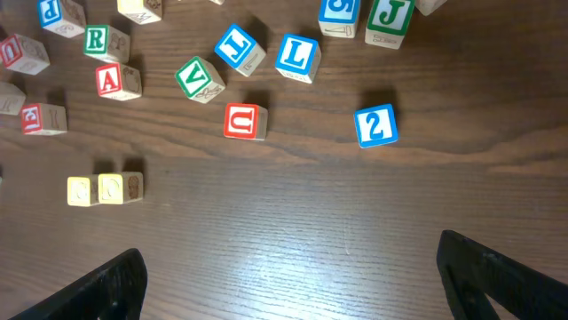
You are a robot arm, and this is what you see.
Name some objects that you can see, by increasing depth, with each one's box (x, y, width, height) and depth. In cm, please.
green letter block: [366, 0, 48, 49], 22.1 cm
blue letter block: [276, 34, 45, 50], 23.9 cm
red letter block: [224, 103, 44, 37], 25.2 cm
blue letter block: [215, 24, 51, 52], 25.2 cm
green letter block: [176, 57, 49, 46], 26.2 cm
red letter block: [96, 63, 46, 37], 28.6 cm
yellow letter block: [99, 172, 45, 32], 28.7 cm
green letter block: [83, 25, 47, 38], 28.7 cm
yellow letter block: [67, 175, 32, 32], 29.9 cm
blue letter block: [37, 0, 49, 38], 30.5 cm
red letter block: [21, 104, 46, 31], 31.1 cm
red letter block: [0, 35, 50, 41], 31.7 cm

